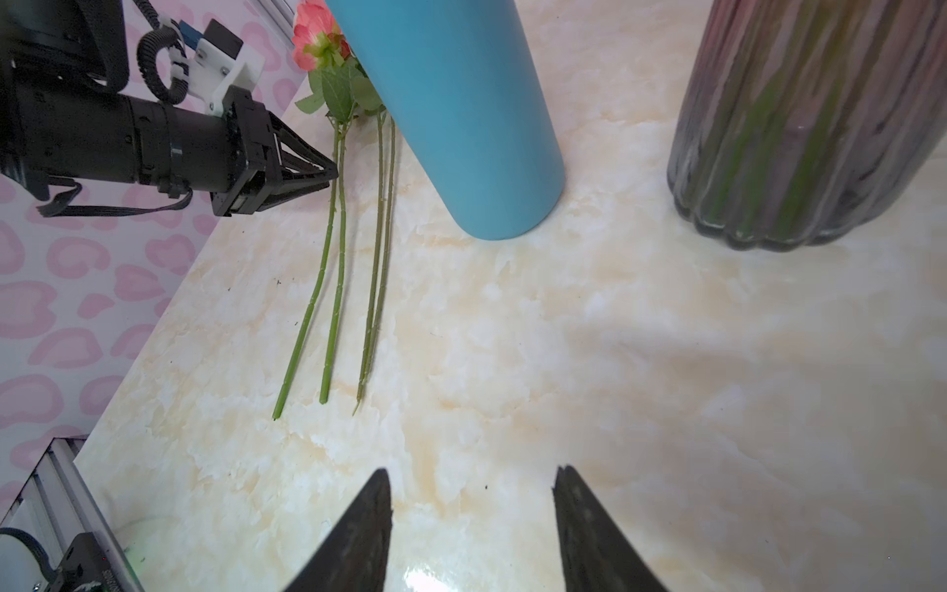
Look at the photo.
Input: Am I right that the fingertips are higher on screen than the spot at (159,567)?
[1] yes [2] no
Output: [1] yes
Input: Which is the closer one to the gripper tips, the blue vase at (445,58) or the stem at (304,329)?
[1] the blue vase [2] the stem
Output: [1] the blue vase
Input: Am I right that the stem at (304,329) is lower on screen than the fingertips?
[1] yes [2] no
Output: [2] no
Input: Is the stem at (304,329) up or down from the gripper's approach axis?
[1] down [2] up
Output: [1] down
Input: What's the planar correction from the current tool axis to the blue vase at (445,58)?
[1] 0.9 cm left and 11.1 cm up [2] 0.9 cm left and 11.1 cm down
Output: [1] 0.9 cm left and 11.1 cm up
